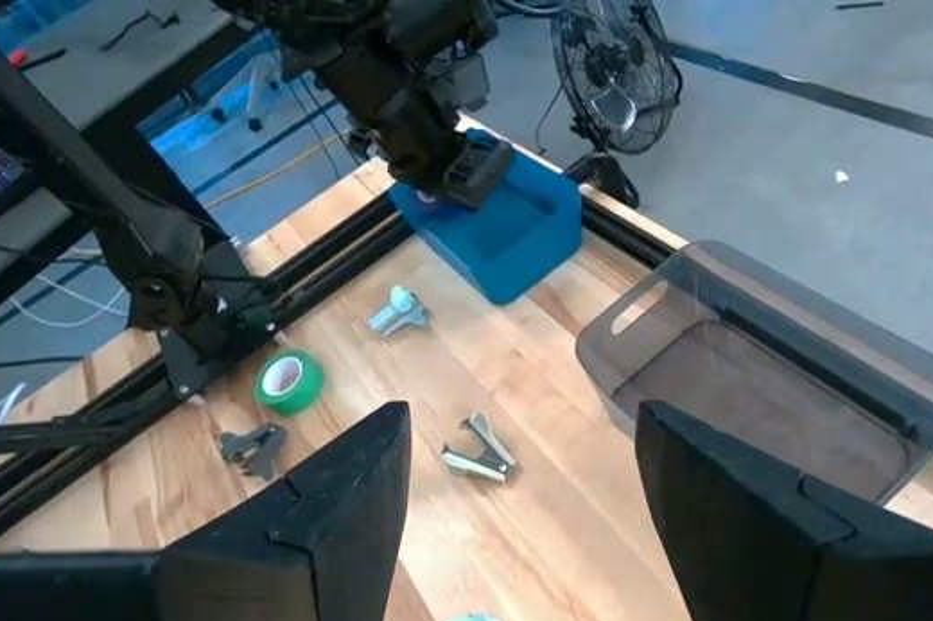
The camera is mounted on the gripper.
The straight-line distance between the gripper tips and the blue bin at (531,239) is 16.7 in.
To be in line with the grey bin at (720,341), the fingertips should slide 7.1 in right.
The grey bin at (720,341) lies ahead of the gripper tips, along the gripper axis, by 13.1 in.
